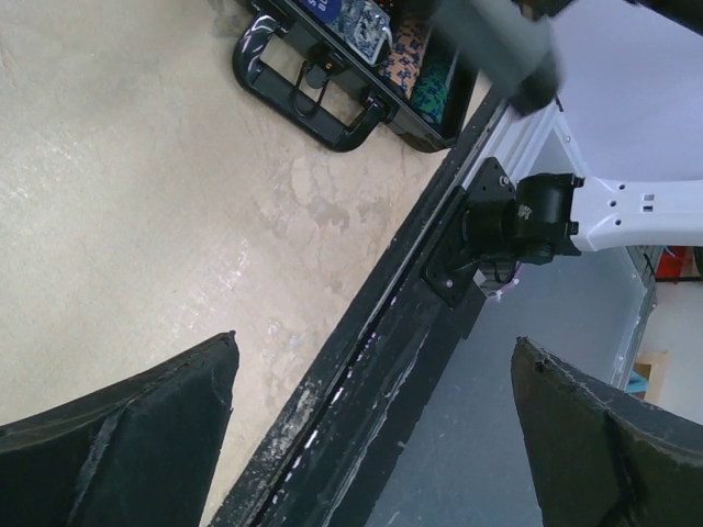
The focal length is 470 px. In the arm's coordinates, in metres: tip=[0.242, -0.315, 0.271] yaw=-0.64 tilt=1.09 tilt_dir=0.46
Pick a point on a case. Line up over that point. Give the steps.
Case: at (367, 44)
Going straight down, the gripper lands at: (151, 317)
Error right in the image: about 0.165 m
Error up in the image: about 0.252 m
Image right, in the arm's axes = (cos(yaw), sin(yaw)) = (cos(-0.64), sin(-0.64)) = (0.802, -0.597)
Image up, in the arm's axes = (-sin(yaw), cos(yaw)) = (0.597, 0.802)
Move = error right * image right + error up * image up = 0.165 * (0.802, -0.597) + 0.252 * (0.597, 0.802) = (0.283, 0.104) m
Target = tip + move = (0.242, -0.315) + (0.283, 0.104) = (0.525, -0.211) m
Distance to move = sqrt(0.283^2 + 0.104^2) = 0.302 m
Lined up already (within 0.02 m)? 0.302 >= 0.02, so no
